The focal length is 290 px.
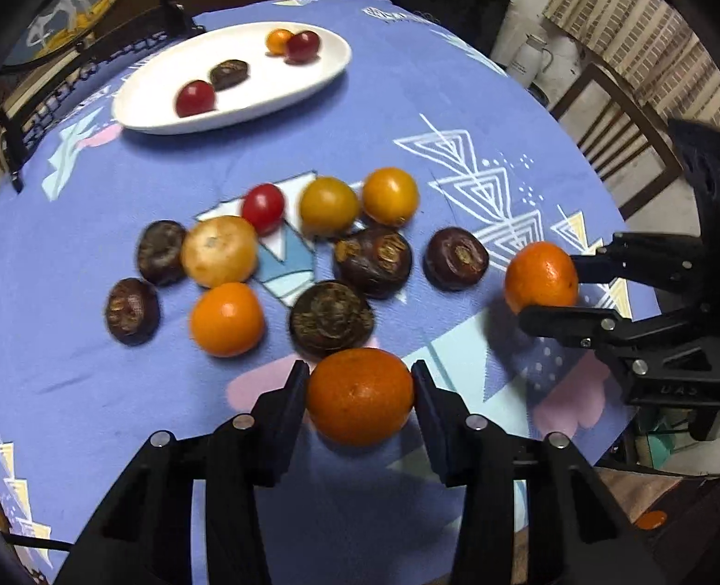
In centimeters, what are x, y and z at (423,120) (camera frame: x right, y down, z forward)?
(6.0, -16.2, 23.0)

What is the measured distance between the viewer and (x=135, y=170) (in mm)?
171

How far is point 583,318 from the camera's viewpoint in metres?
0.101

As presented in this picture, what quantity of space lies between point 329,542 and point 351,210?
0.188 meters

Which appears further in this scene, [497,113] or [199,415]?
[497,113]

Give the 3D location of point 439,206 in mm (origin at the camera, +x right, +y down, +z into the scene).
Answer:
(58, -63, 195)

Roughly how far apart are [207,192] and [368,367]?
0.541ft

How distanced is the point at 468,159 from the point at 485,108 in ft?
0.377

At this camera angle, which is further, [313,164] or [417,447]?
[313,164]

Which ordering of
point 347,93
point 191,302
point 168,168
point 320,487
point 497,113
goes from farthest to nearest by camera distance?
point 497,113 → point 347,93 → point 168,168 → point 191,302 → point 320,487

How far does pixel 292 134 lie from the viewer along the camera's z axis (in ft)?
0.661

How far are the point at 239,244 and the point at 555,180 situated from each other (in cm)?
30.2

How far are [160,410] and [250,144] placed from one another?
0.655 feet

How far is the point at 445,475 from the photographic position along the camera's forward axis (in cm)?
6.3

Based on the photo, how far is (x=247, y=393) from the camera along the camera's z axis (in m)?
0.136

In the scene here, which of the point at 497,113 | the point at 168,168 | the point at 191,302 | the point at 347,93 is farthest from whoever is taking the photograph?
the point at 497,113

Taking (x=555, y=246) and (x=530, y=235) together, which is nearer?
(x=555, y=246)

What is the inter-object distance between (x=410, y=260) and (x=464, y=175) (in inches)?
4.32

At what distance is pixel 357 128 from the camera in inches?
8.41

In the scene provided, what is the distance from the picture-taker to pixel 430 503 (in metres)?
0.124

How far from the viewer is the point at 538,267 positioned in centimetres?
12.1

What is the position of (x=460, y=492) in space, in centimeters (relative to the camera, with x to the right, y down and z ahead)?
(5.8, 11.5, 12.7)

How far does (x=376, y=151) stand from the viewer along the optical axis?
207mm
